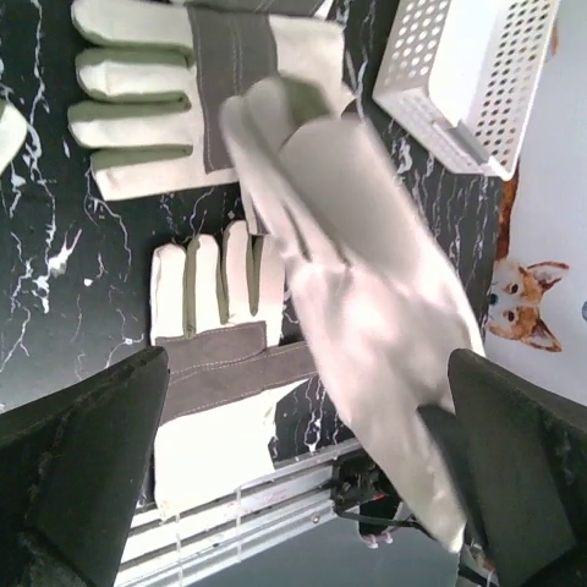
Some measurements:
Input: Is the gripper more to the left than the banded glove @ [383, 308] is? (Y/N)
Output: Y
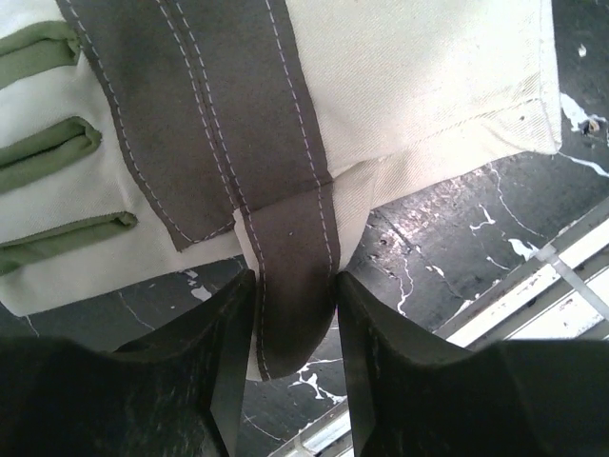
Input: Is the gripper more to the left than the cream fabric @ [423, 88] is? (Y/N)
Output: Y
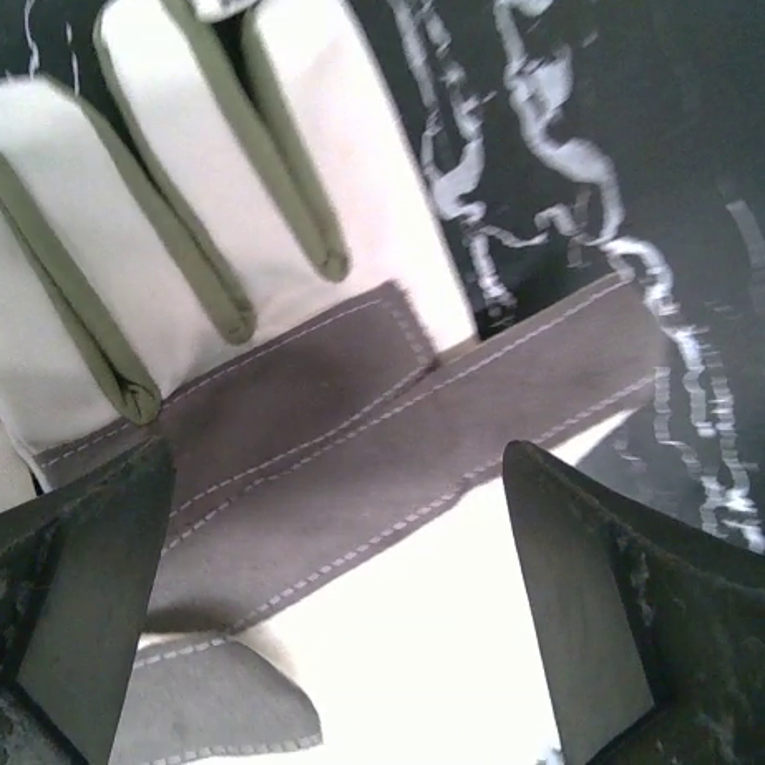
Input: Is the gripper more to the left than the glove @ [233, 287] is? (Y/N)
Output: N
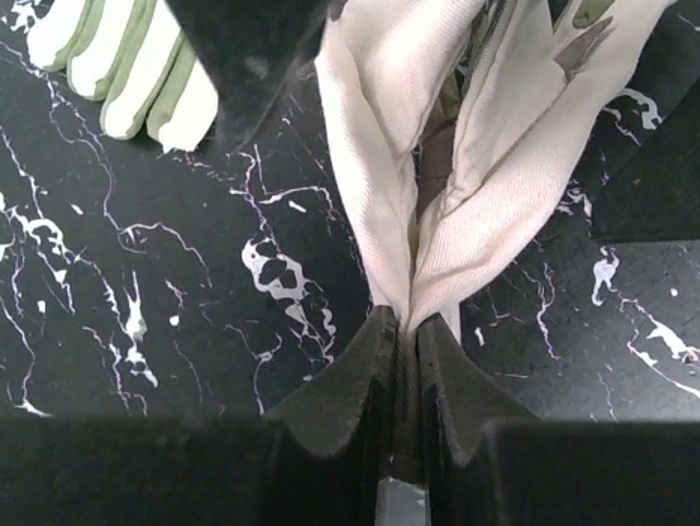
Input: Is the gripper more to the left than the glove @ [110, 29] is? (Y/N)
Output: N
